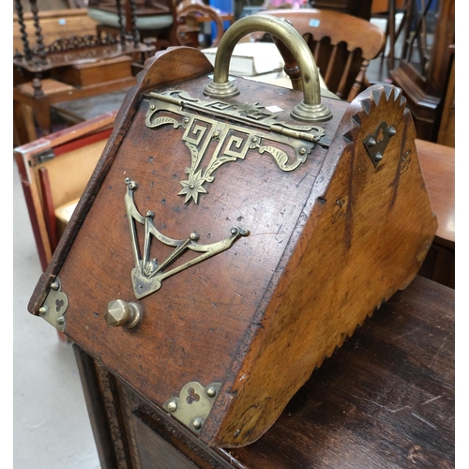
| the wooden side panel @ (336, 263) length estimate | 44.9 cm |
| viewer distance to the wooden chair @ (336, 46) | 162.7 cm |
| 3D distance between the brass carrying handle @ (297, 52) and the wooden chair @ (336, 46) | 80.7 cm |
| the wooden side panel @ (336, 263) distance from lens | 85.2 cm |
